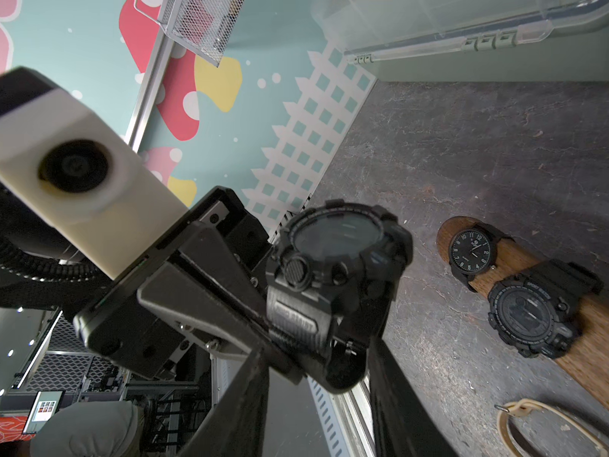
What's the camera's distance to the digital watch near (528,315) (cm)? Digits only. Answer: 18.0
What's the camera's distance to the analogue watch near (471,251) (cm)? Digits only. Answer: 23.1
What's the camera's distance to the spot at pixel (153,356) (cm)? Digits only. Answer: 14.8
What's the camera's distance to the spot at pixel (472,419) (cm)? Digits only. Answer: 27.0
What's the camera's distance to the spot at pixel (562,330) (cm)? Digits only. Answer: 16.0
